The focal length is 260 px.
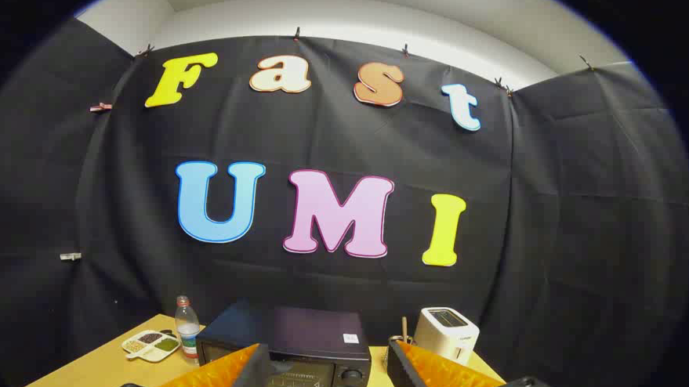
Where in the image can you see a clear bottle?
[186,330]

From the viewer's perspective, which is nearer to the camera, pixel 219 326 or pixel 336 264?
pixel 219 326

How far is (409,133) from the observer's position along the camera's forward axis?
96.4 cm

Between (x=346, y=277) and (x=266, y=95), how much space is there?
0.820m

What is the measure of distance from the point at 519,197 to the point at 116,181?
1.712 m

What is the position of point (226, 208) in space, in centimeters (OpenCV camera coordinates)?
(-38.7, 4.6, 78.2)

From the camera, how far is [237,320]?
43.1cm

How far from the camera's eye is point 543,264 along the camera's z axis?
820 mm

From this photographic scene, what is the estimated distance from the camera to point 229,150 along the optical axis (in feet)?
2.707

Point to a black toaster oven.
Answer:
(292,362)

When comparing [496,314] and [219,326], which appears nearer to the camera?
[219,326]

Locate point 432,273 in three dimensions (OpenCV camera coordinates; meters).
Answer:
(0.331, 0.329, 0.869)

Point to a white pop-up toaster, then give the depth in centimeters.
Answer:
(447,334), 50.7 centimeters

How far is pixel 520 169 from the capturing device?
1024 millimetres

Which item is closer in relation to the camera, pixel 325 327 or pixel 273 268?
pixel 325 327

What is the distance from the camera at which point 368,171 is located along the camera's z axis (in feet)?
2.945

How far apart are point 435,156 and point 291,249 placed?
67.1cm

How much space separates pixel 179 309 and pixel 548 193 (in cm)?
141.4

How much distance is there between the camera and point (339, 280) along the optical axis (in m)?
0.799

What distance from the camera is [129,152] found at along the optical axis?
0.748 meters
